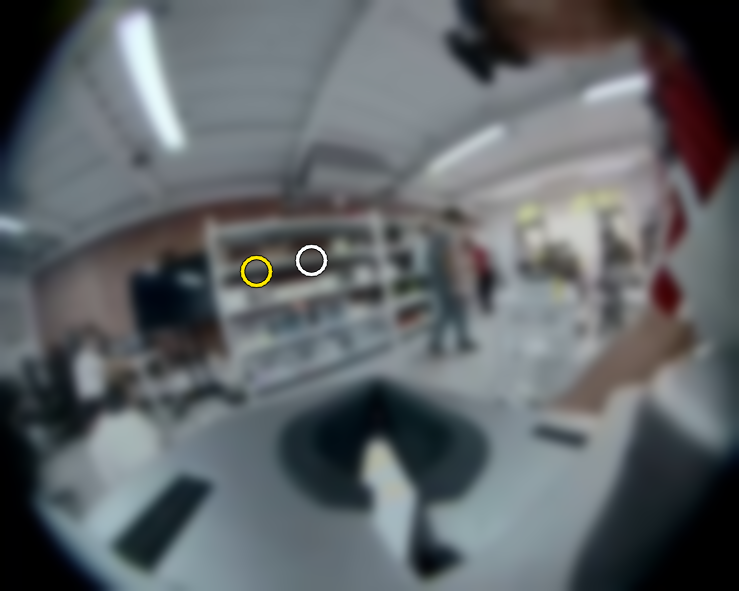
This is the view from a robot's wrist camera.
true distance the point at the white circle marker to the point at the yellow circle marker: 2.4 ft
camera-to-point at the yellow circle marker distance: 6.5 ft
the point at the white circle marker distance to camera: 6.7 ft
